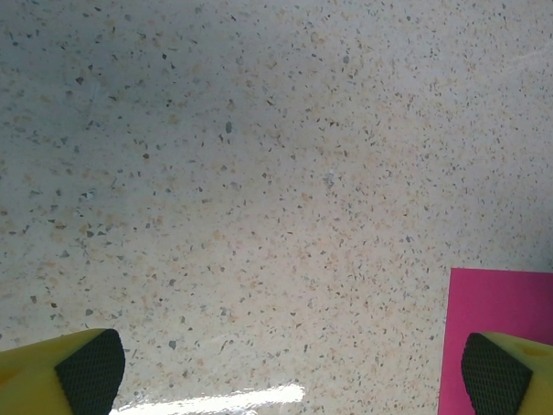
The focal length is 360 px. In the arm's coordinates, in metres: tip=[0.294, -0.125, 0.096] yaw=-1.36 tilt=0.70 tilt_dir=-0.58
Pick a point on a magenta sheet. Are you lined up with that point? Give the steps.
Magenta sheet: at (526, 304)
Going straight down, the gripper lands at: (198, 288)
Error right in the picture ≈ 0.286 m
Error up in the picture ≈ -0.044 m
Picture right, in the arm's axes = (cos(yaw), sin(yaw)) = (cos(-1.36), sin(-1.36)) = (0.209, -0.978)
Picture up, in the arm's axes = (-sin(yaw), cos(yaw)) = (0.978, 0.209)
Move = error right × picture right + error up × picture up = 0.286 × (0.209, -0.978) + (-0.044) × (0.978, 0.209) = (0.017, -0.289) m
New position = tip + move = (0.294, -0.125) + (0.017, -0.289) = (0.311, -0.414) m
Distance to move = √(0.017² + (-0.289)²) = 0.289 m
Lined up (within 0.02 m)? 0.289 ≥ 0.02, so no
